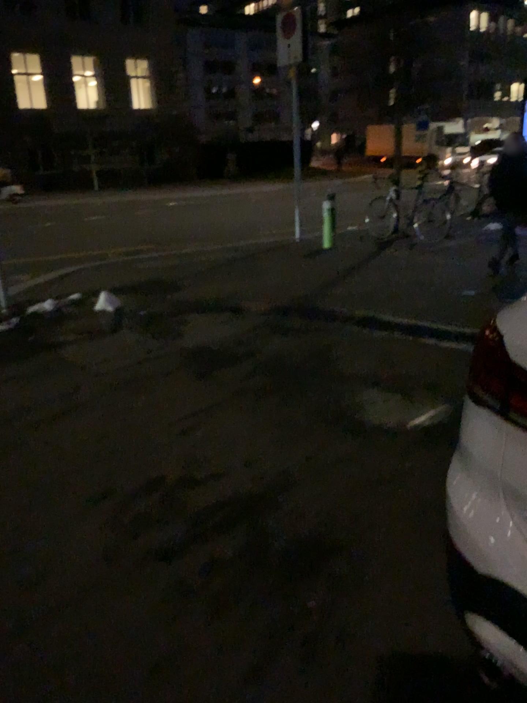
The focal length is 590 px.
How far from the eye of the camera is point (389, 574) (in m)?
2.07

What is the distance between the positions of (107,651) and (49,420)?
5.83 feet

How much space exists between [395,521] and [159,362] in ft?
7.45

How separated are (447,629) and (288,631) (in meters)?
0.49

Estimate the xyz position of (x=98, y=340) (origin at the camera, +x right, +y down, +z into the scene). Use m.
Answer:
(-1.28, -0.03, 4.61)

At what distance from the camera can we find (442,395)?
3.58 metres

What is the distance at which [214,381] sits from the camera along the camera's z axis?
3.82 metres

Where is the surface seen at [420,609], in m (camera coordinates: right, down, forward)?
(0.51, 0.86, 1.91)

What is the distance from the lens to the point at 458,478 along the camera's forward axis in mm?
1438

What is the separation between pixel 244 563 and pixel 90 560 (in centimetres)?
57

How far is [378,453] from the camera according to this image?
9.54 feet

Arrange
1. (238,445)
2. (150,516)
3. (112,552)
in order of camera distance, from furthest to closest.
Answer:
(238,445) → (150,516) → (112,552)

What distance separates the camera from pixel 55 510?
246 cm

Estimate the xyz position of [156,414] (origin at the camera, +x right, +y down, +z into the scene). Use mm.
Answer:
(-605, 405, 3361)

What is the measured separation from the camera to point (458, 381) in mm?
3840

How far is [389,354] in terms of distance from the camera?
4293mm

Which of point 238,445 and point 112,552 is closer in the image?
point 112,552

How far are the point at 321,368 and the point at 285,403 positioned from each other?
2.06 feet

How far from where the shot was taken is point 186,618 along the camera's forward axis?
1.90 meters

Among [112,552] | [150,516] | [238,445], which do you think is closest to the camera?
[112,552]

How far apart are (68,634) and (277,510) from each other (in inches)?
36.8
